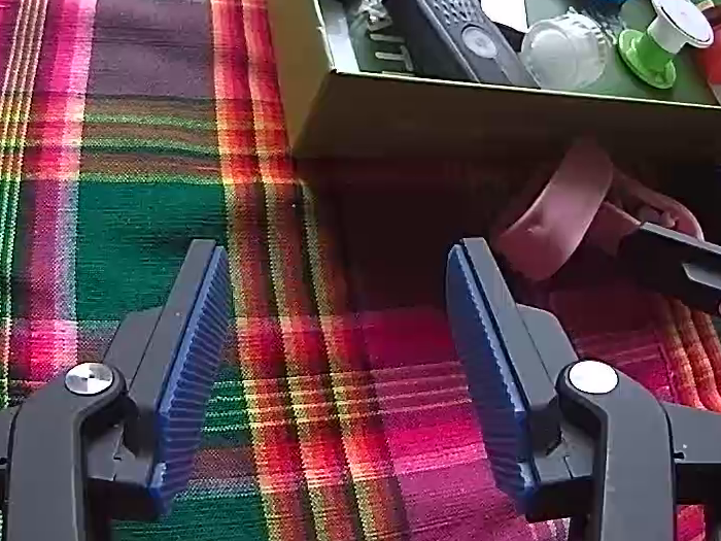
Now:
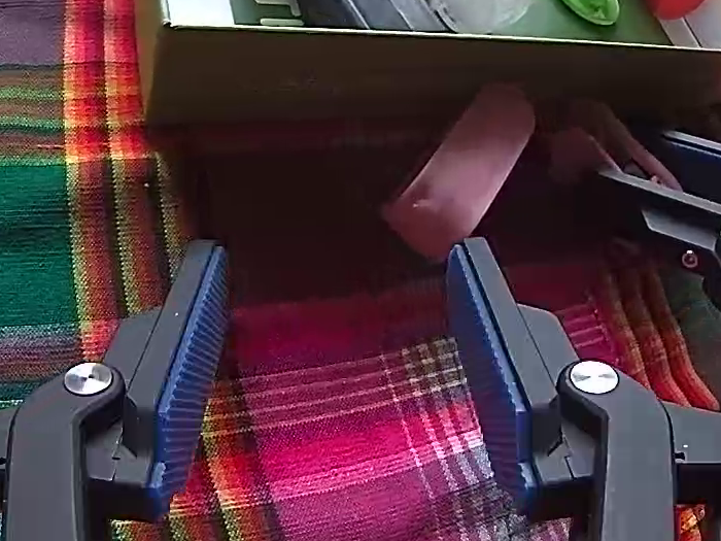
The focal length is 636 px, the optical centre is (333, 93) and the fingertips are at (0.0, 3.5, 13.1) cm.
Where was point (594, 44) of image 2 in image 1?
[657, 104]
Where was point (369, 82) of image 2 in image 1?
[476, 129]
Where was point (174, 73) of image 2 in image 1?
[329, 112]
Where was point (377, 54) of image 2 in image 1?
[491, 105]
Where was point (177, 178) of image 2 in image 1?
[319, 202]
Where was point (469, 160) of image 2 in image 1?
[568, 197]
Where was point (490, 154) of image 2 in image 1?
[583, 193]
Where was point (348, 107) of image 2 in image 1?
[459, 149]
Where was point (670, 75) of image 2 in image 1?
[719, 134]
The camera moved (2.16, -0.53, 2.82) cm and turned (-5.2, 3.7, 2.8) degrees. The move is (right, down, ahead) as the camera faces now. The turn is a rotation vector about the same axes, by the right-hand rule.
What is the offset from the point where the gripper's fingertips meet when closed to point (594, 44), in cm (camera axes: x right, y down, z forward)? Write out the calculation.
Match in image 1: (657, 104)
Lens distortion: too large to triangulate
Depth by eye ≈ 16.1 cm
Right of the camera ≈ 7.1 cm
Down from the camera ≈ -1.3 cm
From the fingertips = (right, down, depth) − fingertips = (7.1, -1.3, 16.1) − (0.0, 3.5, 13.1) = (7.1, -4.8, 3.0) cm
Would the fingertips close on that exact spot? no
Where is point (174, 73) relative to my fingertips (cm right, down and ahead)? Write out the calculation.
Match in image 1: (329, 112)
Lens distortion: small
Without the rotation = (329, 112) rotated by (5.2, -3.7, -2.8) degrees = (287, 55)
Shift in x = 287 − 174 = 113 px
Pixels from centre = 287 − 333 = -46 px
Depth = (focal length × move right − pixels from centre × move ahead) / shift = (636 × 2.16 − (-46) × 2.82) / 113 = (1373.76 − (-129.72)) / 113 = 1503.48 / 113 = 13.3 cm
Right of the camera = (x − centre x) × depth / focal length = (174 − 333) × 13.3 / 636 = -3.3 cm
Down from the camera = (y − centre y) × depth / focal length = (73 − 93) × 13.3 / 636 = -0.4 cm
From the fingertips = (right, down, depth) − fingertips = (-3.3, -0.4, 13.3) − (0.0, 3.5, 13.1) = (-3.3, -3.9, 0.2) cm
Would the fingertips close on that exact spot? no
